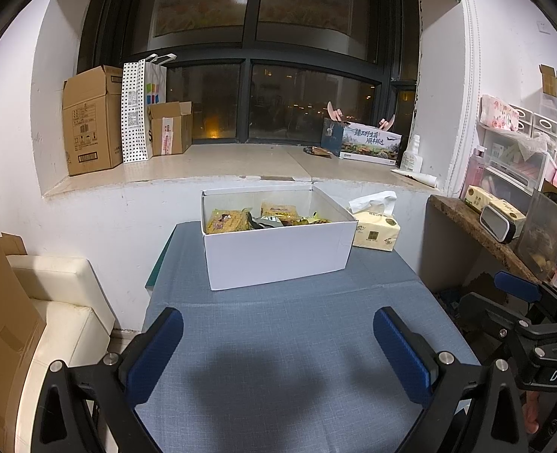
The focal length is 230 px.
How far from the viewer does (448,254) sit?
90.2 centimetres

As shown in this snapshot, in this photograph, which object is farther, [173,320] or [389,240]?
[389,240]

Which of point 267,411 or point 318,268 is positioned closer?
point 267,411

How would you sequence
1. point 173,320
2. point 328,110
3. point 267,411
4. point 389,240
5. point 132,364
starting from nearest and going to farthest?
point 132,364 → point 173,320 → point 267,411 → point 389,240 → point 328,110

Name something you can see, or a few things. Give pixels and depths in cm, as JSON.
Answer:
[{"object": "table", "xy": [284, 356], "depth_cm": 29.7}, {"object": "snacks", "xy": [263, 218], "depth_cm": 45.0}, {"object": "white cardboard box", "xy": [276, 250], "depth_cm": 40.0}, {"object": "long printed box", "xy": [363, 143], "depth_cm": 90.0}, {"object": "spotted paper bag", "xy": [137, 113], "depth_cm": 65.5}]

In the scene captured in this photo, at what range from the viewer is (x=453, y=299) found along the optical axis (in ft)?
3.245

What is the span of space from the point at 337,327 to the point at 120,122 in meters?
0.942

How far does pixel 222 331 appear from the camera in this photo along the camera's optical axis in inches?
12.88

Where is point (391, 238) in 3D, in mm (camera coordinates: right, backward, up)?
(286, -538, -28)

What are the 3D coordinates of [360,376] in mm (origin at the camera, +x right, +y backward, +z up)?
(119, -268, -215)

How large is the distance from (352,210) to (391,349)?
1.604ft

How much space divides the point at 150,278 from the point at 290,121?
3.055ft

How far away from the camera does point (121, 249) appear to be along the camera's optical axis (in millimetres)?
623

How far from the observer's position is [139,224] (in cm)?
59.5

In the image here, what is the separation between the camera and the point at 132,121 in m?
0.664

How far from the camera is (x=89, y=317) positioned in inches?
22.04

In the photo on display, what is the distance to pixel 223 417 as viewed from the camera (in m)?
0.205

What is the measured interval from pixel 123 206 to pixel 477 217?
114.0 centimetres
